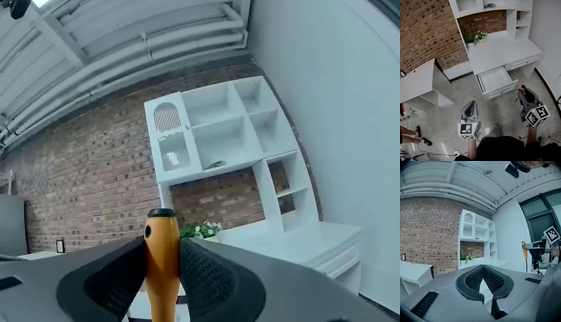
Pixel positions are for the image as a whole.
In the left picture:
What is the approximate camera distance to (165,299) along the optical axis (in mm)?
86

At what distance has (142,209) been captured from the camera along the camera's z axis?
3.812ft

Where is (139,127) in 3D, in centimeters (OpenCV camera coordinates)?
(-60.3, -34.2, 136.9)

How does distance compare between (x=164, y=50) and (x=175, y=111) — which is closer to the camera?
(x=175, y=111)

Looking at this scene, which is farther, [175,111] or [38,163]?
[38,163]

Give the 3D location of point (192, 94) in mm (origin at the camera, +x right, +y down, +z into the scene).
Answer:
(-47, -532, 1140)

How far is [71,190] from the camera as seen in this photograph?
1177mm

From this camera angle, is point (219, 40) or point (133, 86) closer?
point (219, 40)

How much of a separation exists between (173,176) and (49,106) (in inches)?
73.15

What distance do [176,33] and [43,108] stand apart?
6.196ft

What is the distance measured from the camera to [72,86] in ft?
3.95

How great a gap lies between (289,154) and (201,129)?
64.9 cm

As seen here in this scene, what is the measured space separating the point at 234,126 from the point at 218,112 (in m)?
0.24

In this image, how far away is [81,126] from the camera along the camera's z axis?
4.548 ft

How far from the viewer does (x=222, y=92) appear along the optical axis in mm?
1205

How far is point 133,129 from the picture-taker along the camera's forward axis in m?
1.36

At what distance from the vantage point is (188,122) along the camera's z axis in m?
1.02

